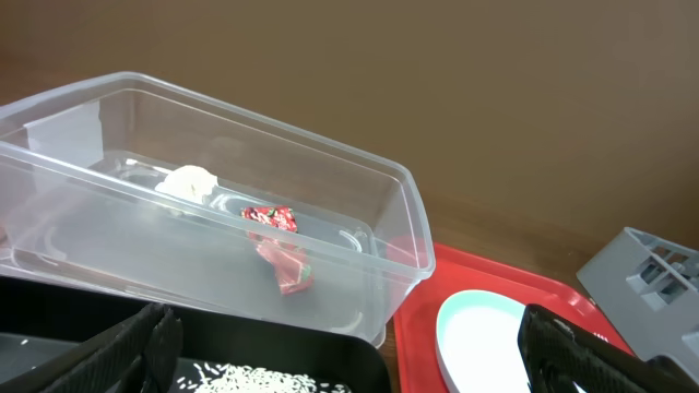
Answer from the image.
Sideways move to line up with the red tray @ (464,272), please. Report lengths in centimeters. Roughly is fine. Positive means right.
14
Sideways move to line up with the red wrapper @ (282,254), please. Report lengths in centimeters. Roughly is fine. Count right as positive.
-5
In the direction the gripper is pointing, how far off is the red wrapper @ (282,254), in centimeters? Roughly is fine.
13
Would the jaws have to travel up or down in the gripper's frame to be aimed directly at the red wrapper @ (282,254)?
down
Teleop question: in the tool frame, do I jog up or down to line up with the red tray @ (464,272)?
down
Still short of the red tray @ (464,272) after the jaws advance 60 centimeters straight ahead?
no
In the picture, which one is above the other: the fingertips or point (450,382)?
the fingertips
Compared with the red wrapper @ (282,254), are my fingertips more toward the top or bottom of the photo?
bottom
